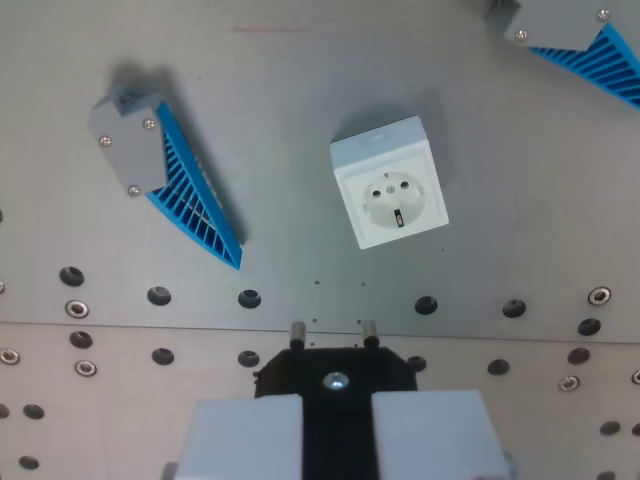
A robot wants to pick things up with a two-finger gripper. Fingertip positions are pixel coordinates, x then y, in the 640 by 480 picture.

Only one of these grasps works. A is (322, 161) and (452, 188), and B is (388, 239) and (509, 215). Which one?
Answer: A

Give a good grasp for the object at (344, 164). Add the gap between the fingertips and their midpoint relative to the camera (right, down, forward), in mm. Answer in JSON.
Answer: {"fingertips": [[329, 197], [449, 161]], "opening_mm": 83, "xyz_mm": [43, -44, 404]}

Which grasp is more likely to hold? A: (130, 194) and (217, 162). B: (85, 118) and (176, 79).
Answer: A

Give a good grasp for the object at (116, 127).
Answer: [[130, 206], [227, 143]]

